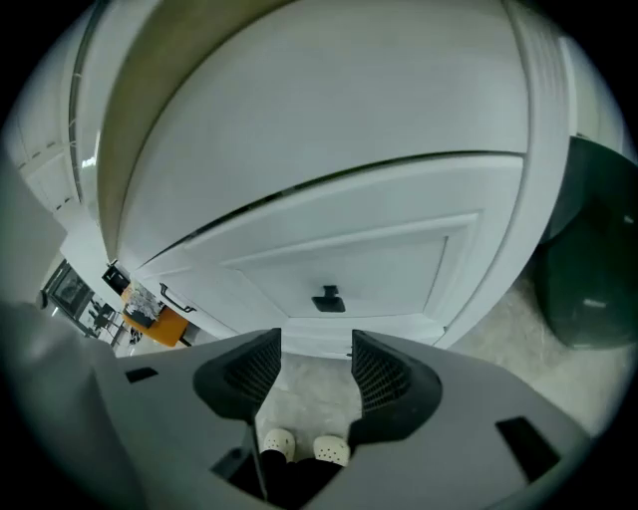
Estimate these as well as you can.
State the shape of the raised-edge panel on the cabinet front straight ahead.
Roughly rectangular

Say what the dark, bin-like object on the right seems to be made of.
Glossy plastic, by the look of it

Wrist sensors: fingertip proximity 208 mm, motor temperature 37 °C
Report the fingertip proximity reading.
208 mm

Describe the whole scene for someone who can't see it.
A gripper with two dark, textured fingertips is held in front of white cabinetry with dark hardware. A person's feet in light-coloured shoes with holes show at the bottom, and a dark, glossy bin-like object stands on the right. Further back on the left there is an orange piece of furniture among some clutter.

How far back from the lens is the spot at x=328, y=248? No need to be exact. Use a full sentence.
The spot at x=328, y=248 sits 0.11 m from the camera.

